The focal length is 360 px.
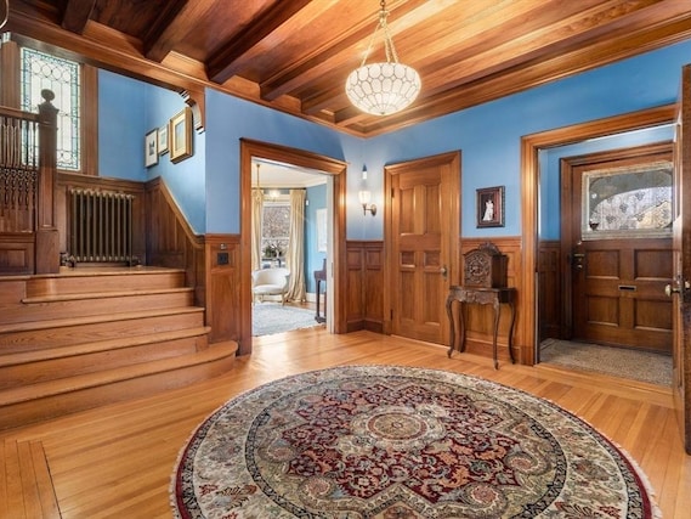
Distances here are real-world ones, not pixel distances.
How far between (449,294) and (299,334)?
2.12 m

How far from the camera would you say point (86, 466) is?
1.89 meters

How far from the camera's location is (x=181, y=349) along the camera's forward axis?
3.30 m

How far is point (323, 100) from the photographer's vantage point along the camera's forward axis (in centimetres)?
420

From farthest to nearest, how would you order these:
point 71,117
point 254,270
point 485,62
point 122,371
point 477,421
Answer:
point 254,270, point 71,117, point 485,62, point 122,371, point 477,421

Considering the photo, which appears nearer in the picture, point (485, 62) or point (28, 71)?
point (485, 62)

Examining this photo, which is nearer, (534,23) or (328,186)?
(534,23)

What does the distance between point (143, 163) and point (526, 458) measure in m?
5.65

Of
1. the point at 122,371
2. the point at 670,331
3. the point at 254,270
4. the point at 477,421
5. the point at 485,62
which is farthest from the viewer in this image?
the point at 254,270

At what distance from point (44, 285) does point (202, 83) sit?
94.3 inches

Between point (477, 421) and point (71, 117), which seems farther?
point (71, 117)

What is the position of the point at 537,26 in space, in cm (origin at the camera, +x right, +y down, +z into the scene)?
(156, -190, 289)

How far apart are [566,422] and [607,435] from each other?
22cm

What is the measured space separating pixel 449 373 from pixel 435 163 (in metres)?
2.48

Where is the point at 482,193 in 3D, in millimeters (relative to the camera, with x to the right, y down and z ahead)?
(1532, -732, 3967)

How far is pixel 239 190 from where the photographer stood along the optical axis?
3922 mm

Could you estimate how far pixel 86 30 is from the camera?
3.01m

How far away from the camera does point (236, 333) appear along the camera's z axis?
12.7ft

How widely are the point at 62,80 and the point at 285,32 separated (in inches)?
155

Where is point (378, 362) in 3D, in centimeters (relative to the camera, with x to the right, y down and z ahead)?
(34, 107, 368)

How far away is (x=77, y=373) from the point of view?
2720mm

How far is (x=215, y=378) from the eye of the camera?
3244mm

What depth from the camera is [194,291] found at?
12.5ft
